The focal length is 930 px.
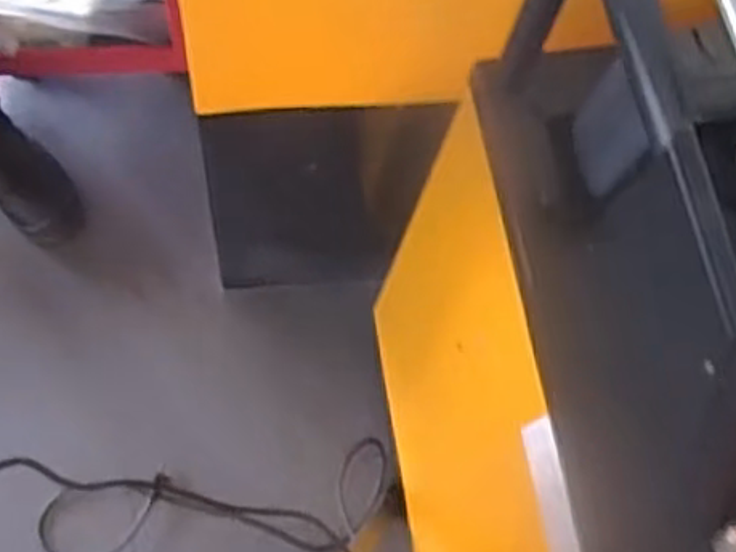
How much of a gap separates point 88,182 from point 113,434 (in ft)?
1.380

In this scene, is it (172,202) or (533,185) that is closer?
(533,185)

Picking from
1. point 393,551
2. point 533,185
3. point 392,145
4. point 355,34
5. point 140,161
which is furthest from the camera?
point 140,161

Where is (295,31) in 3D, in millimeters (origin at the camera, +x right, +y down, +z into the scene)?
(-61, -200, 747)

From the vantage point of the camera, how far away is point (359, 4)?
72.7 cm

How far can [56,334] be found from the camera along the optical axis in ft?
4.467

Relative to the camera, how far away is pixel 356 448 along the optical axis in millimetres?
1297

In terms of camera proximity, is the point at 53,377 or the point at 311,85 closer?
the point at 311,85

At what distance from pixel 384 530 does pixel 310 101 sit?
0.663 metres

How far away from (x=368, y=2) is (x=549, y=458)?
1.191 ft

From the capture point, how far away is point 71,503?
4.163 ft

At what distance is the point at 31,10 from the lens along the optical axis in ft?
4.160

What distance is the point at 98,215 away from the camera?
1377 mm

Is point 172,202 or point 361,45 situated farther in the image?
point 172,202

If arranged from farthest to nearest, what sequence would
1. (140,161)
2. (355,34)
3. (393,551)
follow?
(140,161) > (393,551) > (355,34)

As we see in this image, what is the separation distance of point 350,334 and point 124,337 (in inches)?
13.30

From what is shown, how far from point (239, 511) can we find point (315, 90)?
68.7 centimetres

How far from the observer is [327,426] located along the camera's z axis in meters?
1.331

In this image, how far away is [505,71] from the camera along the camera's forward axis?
64.6 centimetres

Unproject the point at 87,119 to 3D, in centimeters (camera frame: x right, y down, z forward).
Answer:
(-45.7, -25.3, 145.5)

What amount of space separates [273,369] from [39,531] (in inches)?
15.27

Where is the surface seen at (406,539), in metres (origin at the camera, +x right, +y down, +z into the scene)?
(0.043, 0.341, 1.267)

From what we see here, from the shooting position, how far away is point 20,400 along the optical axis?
1.341 metres
